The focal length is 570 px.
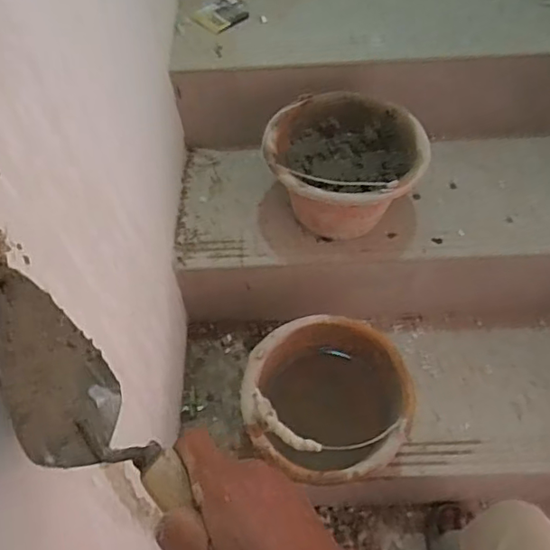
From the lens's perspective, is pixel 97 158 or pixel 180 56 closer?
pixel 97 158

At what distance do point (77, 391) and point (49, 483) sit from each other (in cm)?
11.2

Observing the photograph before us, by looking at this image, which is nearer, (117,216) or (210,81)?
(117,216)

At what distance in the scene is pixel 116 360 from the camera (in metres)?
0.621

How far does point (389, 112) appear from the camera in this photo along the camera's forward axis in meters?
0.917

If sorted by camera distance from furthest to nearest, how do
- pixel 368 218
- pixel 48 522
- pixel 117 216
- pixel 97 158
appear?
pixel 368 218 → pixel 117 216 → pixel 97 158 → pixel 48 522

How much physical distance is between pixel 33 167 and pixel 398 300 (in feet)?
2.612

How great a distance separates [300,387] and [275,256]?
258 millimetres

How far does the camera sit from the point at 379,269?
975 mm

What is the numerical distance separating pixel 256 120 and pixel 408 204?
32.0 centimetres

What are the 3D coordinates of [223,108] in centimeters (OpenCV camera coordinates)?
(-9.6, -30.8, 103.0)

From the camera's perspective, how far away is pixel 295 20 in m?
1.013

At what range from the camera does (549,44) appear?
0.970 metres

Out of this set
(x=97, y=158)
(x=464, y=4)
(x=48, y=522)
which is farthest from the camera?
(x=464, y=4)

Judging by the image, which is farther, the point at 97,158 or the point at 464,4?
the point at 464,4

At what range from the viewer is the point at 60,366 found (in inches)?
14.29

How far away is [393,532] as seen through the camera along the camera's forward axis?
3.475 feet

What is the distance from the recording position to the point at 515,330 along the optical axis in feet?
3.482

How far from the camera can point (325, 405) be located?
1.022 metres

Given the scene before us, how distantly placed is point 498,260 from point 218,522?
0.806 m

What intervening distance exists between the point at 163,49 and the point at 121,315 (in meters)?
0.509

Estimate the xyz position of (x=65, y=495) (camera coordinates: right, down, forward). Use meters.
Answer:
(-0.175, 0.183, 0.477)

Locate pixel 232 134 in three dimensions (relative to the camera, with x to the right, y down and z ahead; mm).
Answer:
(-82, -270, 1068)
